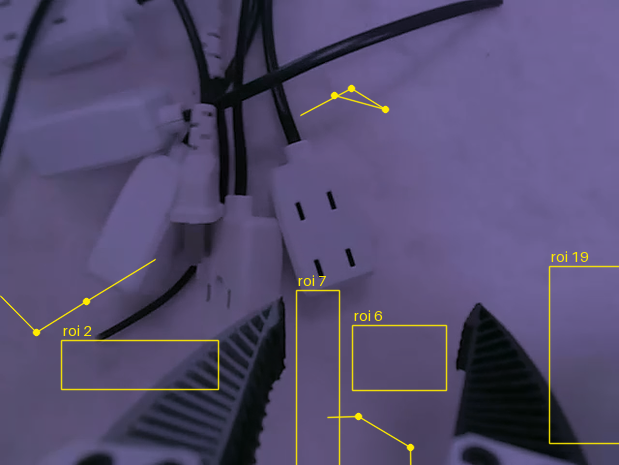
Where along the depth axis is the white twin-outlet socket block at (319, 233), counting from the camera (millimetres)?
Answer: 170
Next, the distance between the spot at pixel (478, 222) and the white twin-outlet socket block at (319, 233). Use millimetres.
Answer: 65
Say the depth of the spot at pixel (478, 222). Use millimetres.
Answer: 177
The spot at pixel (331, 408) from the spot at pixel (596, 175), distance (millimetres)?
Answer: 143
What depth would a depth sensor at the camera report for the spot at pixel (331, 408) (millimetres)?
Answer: 190
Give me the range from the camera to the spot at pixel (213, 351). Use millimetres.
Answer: 102
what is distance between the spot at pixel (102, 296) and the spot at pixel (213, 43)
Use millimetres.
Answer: 117
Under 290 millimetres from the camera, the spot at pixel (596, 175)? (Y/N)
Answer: Y
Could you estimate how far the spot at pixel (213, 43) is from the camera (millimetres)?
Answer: 170
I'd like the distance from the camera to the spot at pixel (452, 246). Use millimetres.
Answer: 179
